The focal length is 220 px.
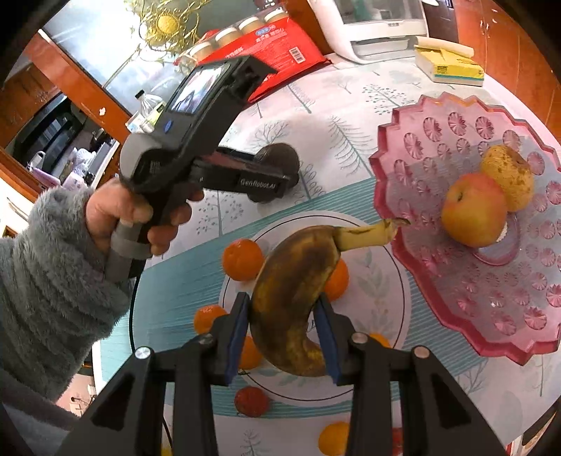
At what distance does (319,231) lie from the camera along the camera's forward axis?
104 mm

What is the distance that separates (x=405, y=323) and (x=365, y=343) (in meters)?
0.12

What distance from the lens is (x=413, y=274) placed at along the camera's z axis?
0.371 feet

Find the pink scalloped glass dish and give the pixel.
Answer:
[456, 302]

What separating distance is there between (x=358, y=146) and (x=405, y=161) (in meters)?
0.10

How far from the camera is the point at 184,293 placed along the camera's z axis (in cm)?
26.9

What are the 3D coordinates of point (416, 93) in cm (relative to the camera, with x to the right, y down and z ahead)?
(23.6, -26.0, 25.2)

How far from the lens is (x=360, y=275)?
0.625ft

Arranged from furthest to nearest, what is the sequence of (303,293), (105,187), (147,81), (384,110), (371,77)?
(147,81) > (371,77) > (384,110) > (105,187) > (303,293)

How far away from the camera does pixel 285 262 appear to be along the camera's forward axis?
105mm

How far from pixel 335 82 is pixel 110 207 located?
446 mm

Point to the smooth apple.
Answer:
(473,210)

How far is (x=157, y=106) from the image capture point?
0.45 metres

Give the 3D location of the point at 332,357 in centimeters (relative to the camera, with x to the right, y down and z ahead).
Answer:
(2.0, 4.5, 7.3)

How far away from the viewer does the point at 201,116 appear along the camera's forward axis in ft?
0.38

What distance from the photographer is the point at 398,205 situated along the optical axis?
14.5 centimetres

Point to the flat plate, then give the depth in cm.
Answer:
[379, 281], 18.1 cm

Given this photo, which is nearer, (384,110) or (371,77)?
(384,110)

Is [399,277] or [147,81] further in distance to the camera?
[147,81]
